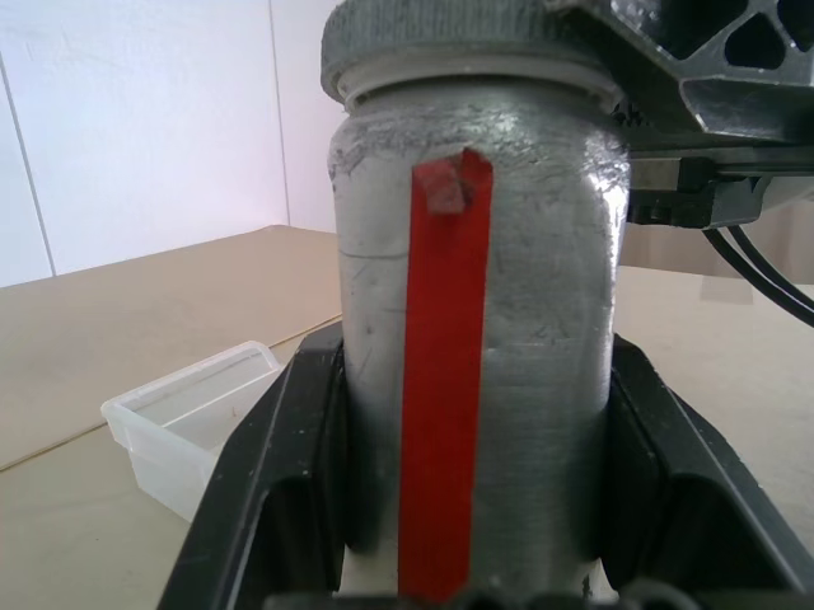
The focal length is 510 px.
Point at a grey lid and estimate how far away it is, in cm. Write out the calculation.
Pixel: (365, 31)
Opposite edges: (322, 53), (560, 22)
Span in pixels = sqrt((560 - 322)^2 + (53 - 22)^2) = 240 px
Actual span: about 3.0 cm
Depth = focal length * actual span / span in pixels = 510 * 3.0 / 240 = 6.4 cm
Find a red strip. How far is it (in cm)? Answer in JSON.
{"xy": [448, 235], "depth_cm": 5.9}
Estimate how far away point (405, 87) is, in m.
0.062
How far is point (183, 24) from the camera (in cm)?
75.5
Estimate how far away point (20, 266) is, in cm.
62.1
